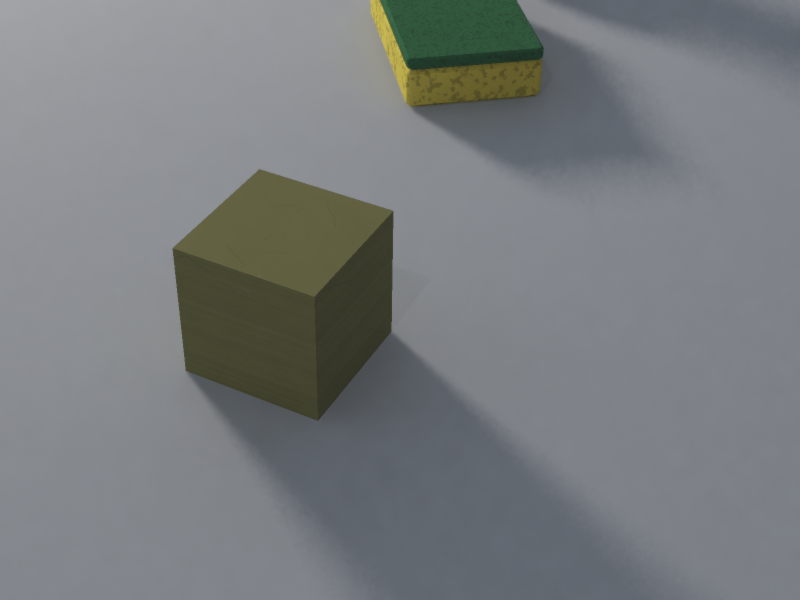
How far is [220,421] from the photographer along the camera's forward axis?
0.467 m

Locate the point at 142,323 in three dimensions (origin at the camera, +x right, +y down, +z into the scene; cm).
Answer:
(-9.5, 0.9, 50.7)

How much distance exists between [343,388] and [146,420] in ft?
0.225

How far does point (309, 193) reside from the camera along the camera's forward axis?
479 millimetres

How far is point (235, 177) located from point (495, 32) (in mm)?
144

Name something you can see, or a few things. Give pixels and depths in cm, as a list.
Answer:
- cube (285, 291): 43.9 cm

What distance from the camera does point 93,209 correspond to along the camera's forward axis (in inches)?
22.18

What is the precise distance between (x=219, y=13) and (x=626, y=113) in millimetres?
217

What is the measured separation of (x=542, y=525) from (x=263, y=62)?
0.315m

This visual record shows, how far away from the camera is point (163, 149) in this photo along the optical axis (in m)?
0.600

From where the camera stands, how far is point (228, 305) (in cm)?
45.6

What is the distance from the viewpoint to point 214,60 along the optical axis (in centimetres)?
66.2

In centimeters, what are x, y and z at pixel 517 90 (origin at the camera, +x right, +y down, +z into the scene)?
(5.4, -9.7, 63.5)

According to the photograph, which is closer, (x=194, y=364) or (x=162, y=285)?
(x=194, y=364)

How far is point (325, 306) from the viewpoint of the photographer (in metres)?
0.444

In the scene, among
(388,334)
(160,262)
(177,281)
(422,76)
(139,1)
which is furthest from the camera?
(139,1)

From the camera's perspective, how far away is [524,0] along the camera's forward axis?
71.8cm

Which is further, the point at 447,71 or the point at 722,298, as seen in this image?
the point at 447,71
